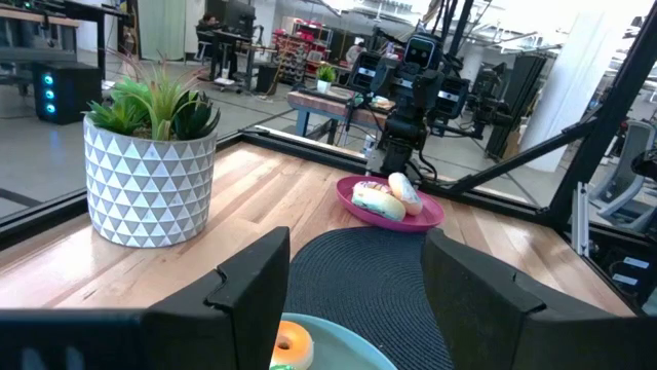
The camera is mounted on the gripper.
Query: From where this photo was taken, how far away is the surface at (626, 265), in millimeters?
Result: 709 mm
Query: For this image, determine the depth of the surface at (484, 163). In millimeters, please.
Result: 4096 mm
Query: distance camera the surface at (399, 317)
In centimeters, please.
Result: 36.4 cm
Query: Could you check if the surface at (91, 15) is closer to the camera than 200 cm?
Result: no
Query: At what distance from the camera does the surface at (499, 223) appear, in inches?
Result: 27.6 in
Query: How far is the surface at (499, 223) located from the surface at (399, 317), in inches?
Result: 17.5 in
